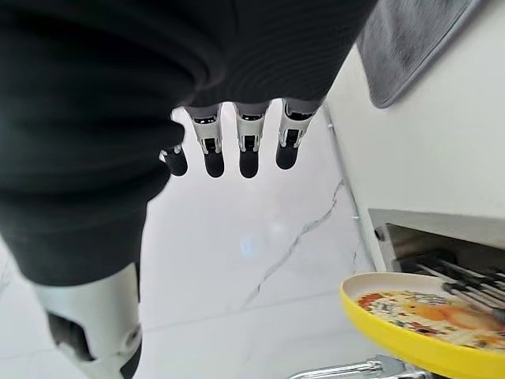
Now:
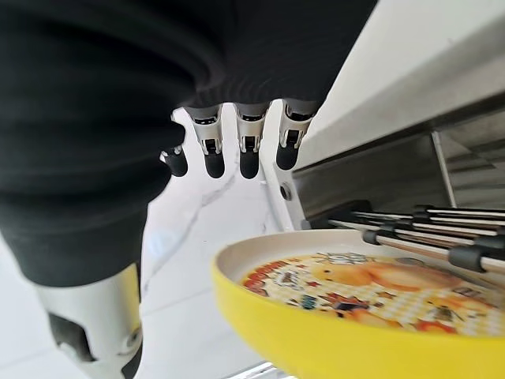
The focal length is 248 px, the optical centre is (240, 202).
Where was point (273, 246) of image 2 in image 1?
[371, 277]
